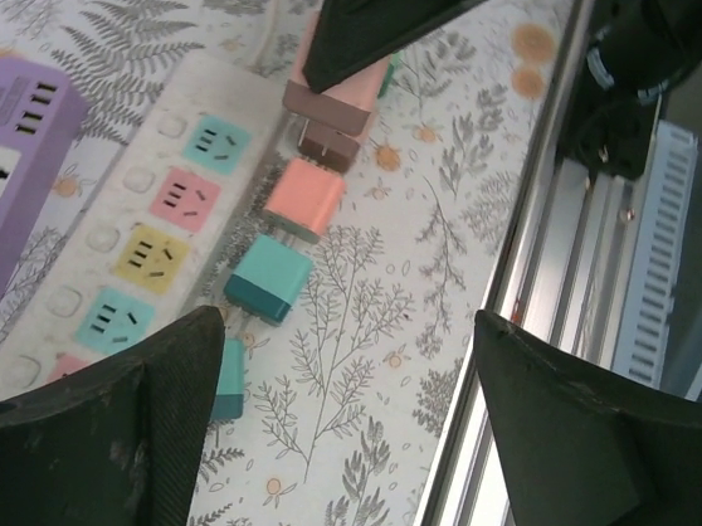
Q: Which side of the white power strip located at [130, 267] do I put my fingers on to slide it closer to the gripper, right or left, in the camera view? Format: JSON
A: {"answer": "left"}
Q: To tow the white power strip further from the centre of the photo, which side of it should the rope be tied to, right or left? Format: JSON
A: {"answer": "left"}
